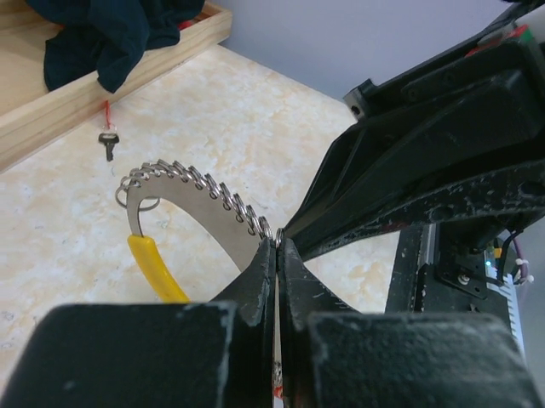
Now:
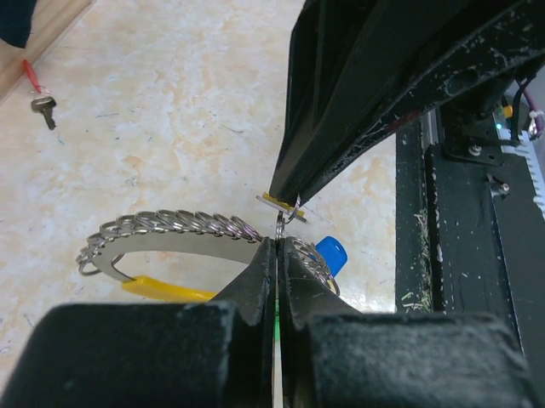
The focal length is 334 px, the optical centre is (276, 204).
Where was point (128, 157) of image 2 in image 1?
[164, 202]
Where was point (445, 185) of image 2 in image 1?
[432, 304]
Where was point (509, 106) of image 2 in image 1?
[499, 248]
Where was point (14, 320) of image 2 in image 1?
[23, 319]
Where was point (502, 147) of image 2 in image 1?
[488, 283]
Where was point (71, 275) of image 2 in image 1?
[85, 293]
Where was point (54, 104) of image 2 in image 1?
[117, 141]
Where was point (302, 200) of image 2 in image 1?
moved
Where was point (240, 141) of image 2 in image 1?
[263, 215]
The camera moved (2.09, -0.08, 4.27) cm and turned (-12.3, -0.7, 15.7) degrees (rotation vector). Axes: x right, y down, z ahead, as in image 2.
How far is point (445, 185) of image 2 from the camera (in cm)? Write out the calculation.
Match in image 1: (432, 304)
Lens distortion: small
Without the rotation = (432, 304) rotated by (12.3, 0.7, -15.7) degrees = (444, 186)
Disparity in x = 444 - 445 = -1 px, too small to triangulate
Estimated depth: about 36.0 cm
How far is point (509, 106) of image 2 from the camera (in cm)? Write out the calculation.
Match in image 1: (499, 248)
Lens distortion: small
Without the rotation = (499, 248) rotated by (12.3, 0.7, -15.7) degrees = (502, 113)
Disparity in x = 502 - 509 = -7 px, too small to triangulate
Estimated depth: about 44.2 cm
